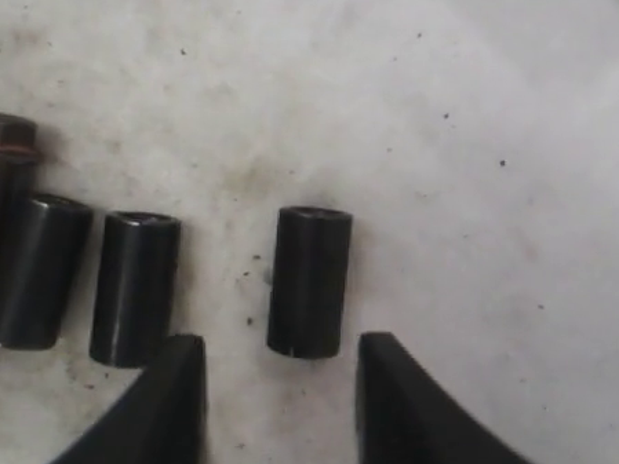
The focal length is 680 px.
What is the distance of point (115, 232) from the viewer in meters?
0.150

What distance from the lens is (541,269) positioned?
0.571 feet

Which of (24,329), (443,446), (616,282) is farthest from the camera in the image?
(616,282)

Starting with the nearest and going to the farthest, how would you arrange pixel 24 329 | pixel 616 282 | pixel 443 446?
1. pixel 443 446
2. pixel 24 329
3. pixel 616 282

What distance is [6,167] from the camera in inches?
5.89

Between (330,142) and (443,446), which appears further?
(330,142)

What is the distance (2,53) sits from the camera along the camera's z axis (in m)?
0.157

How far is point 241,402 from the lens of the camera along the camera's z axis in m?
0.171

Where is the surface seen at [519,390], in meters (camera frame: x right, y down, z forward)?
(0.053, 0.040, 0.176)

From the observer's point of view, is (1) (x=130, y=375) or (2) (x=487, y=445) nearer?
(2) (x=487, y=445)

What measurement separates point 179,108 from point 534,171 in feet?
0.294

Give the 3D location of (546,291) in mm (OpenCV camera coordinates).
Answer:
(60, 15, 175)

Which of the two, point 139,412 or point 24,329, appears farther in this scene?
point 24,329

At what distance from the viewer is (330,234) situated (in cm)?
15.4

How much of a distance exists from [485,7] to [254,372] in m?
0.107

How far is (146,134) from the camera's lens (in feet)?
0.532

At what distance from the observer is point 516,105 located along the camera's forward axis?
0.556ft

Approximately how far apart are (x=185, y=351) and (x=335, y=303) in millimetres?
57

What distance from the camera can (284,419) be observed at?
6.78 inches

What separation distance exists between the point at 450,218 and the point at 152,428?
0.348 ft

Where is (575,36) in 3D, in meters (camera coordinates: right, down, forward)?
(0.066, -0.049, 0.169)

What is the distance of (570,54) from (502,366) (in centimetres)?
8.0

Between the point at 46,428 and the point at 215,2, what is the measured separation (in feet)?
0.369
